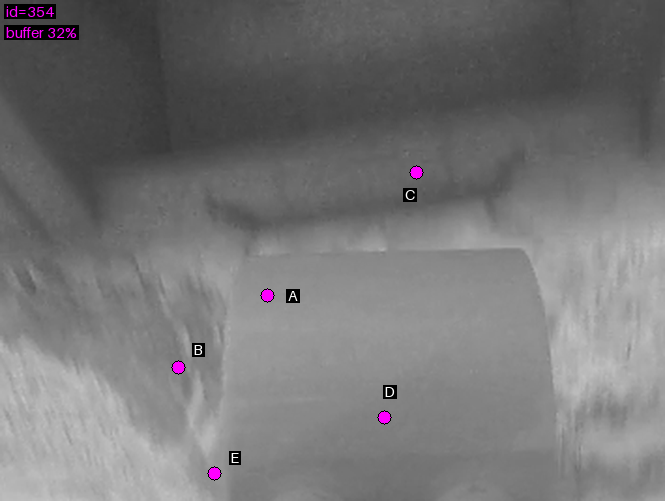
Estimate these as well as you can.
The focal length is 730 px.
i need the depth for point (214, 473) 8.8 inches
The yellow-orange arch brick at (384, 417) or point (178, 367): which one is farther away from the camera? point (178, 367)
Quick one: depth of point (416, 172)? 6.7 inches
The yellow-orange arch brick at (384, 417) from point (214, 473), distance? 6.7 inches
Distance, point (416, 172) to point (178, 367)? 4.2 inches
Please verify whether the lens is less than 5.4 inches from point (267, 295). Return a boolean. true
